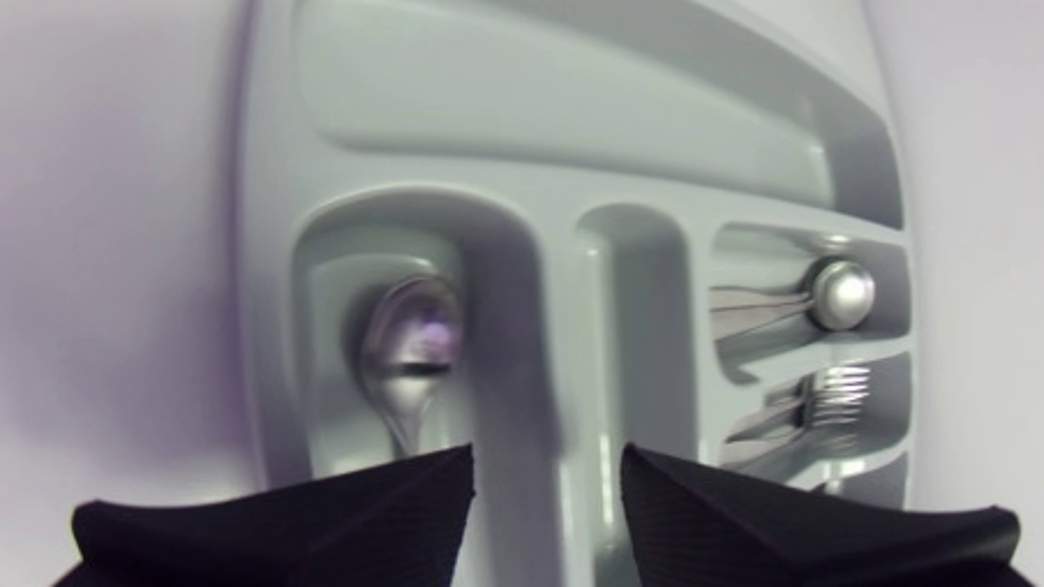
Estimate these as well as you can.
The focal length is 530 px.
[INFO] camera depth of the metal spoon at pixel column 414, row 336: 13.2cm
